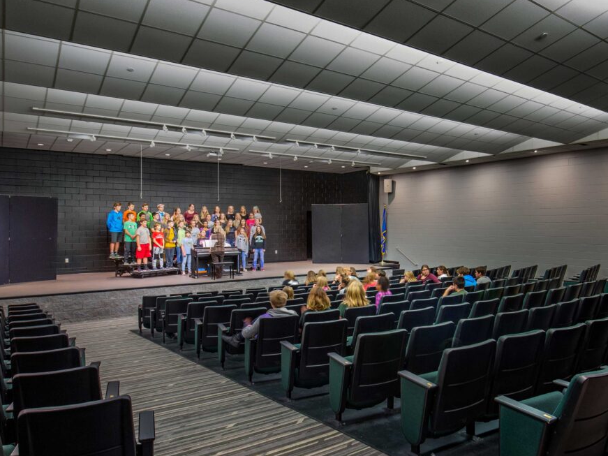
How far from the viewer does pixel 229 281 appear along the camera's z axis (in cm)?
1438

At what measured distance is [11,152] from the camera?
611 inches

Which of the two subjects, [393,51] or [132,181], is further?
[132,181]

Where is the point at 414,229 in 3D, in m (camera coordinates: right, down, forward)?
(4.36, 0.05, 17.99)

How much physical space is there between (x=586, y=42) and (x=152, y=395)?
23.1 feet

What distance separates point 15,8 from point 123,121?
5.83 meters

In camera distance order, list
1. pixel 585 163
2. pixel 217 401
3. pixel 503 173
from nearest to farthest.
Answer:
pixel 217 401, pixel 585 163, pixel 503 173

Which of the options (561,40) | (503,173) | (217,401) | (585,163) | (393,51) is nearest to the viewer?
(217,401)

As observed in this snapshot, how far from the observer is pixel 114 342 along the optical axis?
749cm

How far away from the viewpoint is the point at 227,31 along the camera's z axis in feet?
22.2

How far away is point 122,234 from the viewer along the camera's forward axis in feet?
53.8

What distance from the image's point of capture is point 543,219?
13.4 m

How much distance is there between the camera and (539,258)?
44.2 feet

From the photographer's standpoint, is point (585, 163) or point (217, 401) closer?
point (217, 401)

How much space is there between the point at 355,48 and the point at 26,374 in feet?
20.6

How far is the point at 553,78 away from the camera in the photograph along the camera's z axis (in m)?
7.29

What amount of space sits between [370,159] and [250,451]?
47.0ft

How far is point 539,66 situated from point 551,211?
7.61 meters

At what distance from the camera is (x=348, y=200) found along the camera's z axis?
21340 millimetres

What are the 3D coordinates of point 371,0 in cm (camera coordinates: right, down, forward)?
(78, -258, 535)

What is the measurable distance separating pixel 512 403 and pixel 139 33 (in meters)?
6.39

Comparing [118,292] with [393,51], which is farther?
[118,292]

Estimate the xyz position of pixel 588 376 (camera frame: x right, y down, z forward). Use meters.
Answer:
(1.45, 0.76, 2.19)
